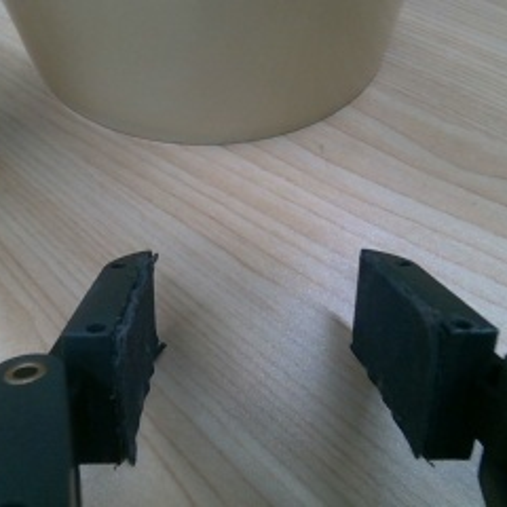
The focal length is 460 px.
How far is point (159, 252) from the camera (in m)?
0.12
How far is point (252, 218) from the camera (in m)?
0.13
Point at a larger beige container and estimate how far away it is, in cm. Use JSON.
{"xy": [203, 70], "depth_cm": 12.2}
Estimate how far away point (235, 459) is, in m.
0.10
